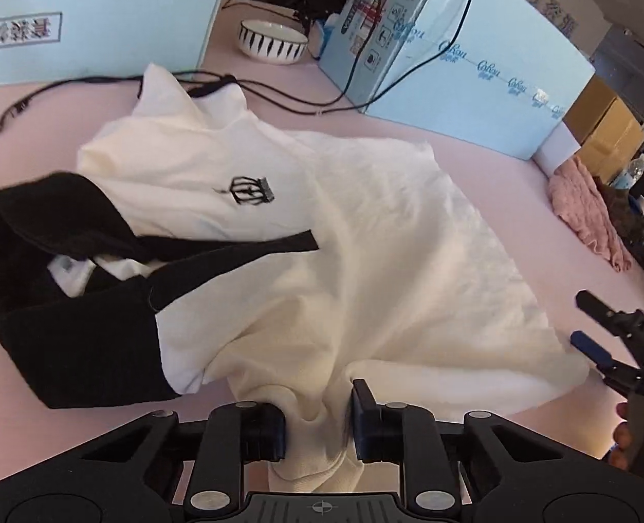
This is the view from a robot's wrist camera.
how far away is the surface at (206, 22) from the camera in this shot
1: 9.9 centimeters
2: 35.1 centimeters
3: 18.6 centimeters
2
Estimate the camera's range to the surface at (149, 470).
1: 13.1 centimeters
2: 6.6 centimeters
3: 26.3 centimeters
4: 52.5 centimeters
2
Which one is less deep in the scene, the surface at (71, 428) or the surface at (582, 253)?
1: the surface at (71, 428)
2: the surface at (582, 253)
1
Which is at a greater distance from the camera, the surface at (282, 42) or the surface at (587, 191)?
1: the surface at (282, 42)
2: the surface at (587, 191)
2
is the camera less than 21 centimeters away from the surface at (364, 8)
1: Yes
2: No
2
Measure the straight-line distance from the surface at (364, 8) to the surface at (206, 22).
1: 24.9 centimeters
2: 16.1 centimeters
1
